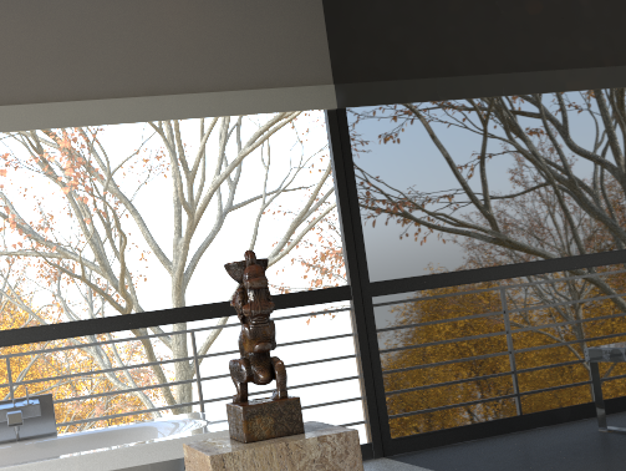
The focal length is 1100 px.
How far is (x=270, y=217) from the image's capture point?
8805 millimetres

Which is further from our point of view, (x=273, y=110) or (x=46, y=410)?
(x=273, y=110)

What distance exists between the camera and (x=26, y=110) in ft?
21.0

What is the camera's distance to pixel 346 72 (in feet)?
21.8

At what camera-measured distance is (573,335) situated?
169 inches

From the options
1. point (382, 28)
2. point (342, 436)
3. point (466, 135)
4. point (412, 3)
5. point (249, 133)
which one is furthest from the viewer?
point (249, 133)

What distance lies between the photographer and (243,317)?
7.32 feet

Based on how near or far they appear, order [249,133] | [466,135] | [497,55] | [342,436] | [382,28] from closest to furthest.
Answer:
[342,436] → [497,55] → [466,135] → [382,28] → [249,133]

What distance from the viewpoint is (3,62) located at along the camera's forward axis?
6.41 m

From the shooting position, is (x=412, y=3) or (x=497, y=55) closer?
(x=497, y=55)

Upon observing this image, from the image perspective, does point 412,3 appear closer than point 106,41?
Yes

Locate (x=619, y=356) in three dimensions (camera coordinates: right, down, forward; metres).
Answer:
(1.12, 0.45, 3.98)

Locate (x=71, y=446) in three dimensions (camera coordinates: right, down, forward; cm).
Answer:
(-119, 105, 556)

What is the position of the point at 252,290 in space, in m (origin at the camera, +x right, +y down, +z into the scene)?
(-0.12, 0.11, 2.20)

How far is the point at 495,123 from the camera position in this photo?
476 cm

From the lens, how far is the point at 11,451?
18.0 feet

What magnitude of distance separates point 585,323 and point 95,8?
372cm

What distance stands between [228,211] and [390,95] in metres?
15.3

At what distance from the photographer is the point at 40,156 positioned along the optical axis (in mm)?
17054

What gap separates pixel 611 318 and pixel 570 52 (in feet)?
3.29

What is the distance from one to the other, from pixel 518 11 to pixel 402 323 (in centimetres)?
225

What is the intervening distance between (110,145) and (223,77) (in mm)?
2102

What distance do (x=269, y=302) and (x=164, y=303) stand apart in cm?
615
